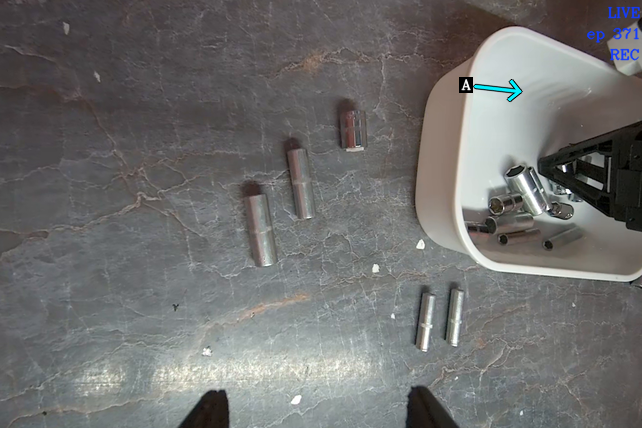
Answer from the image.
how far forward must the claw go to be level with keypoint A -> roughly 25.7 cm
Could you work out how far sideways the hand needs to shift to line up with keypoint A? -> right by 18.8 cm
